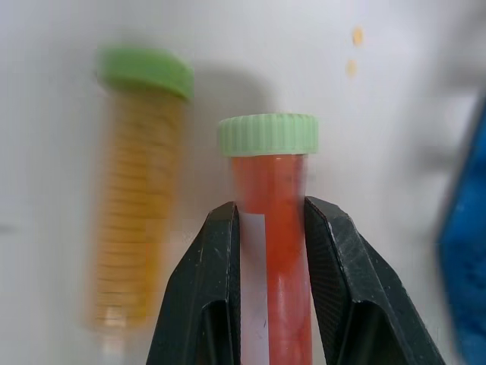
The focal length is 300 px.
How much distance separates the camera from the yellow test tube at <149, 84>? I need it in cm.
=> 11.0 centimetres
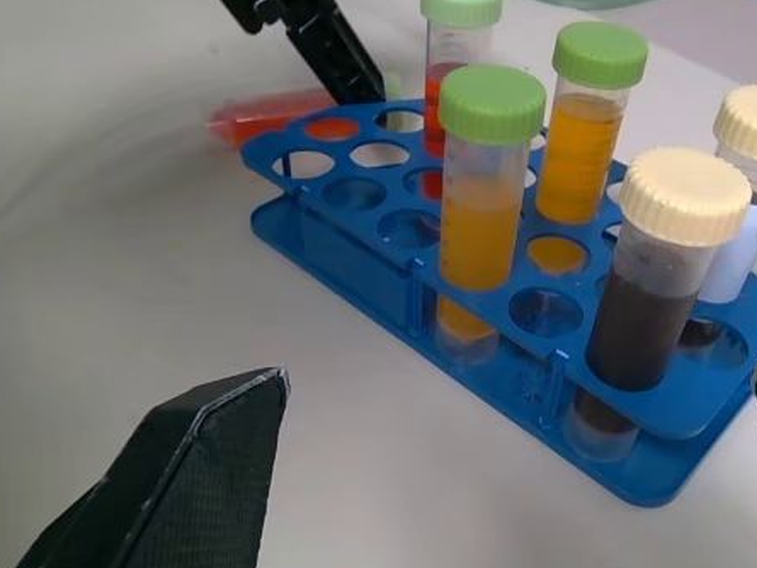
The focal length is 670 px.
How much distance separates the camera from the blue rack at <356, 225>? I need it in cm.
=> 27.6 centimetres
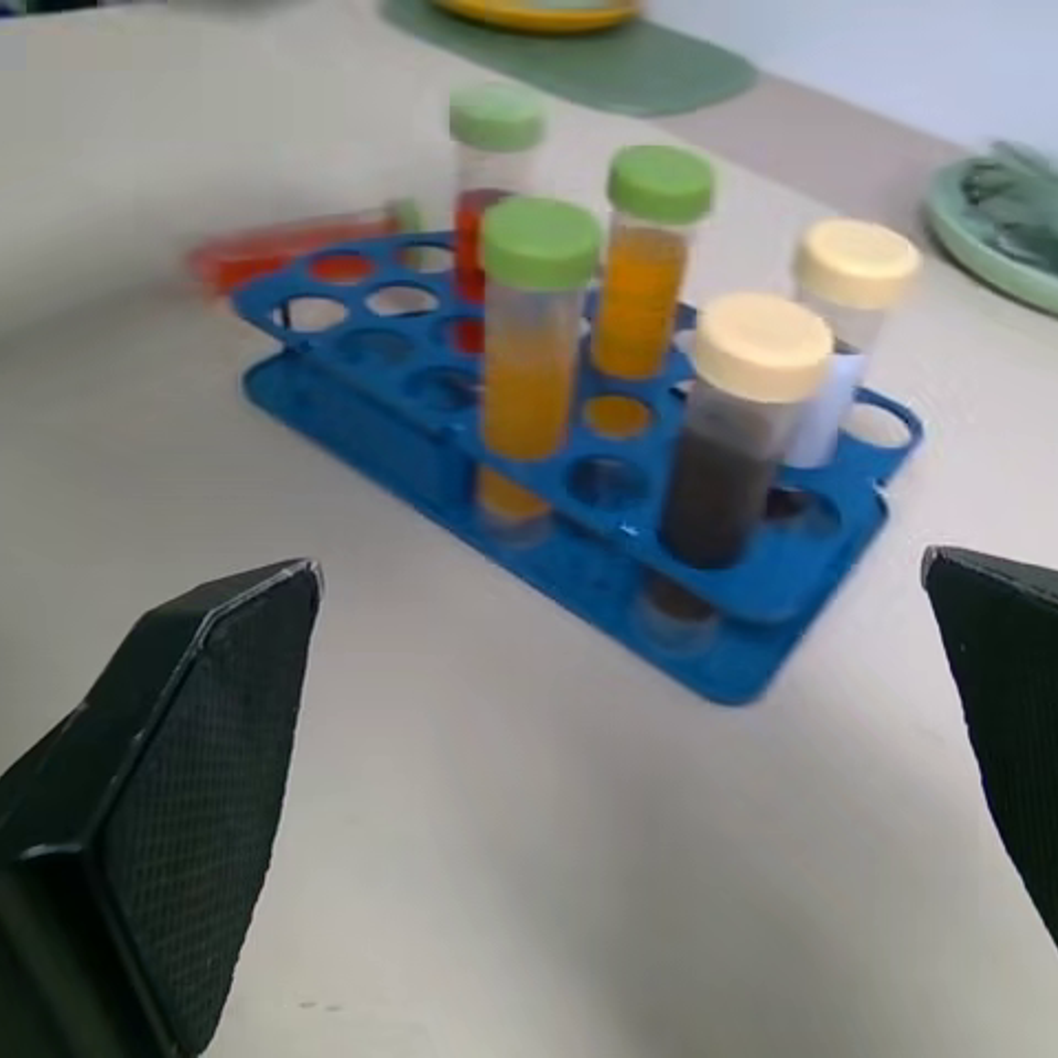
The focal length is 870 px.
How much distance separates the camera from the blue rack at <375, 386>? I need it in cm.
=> 29.9 centimetres
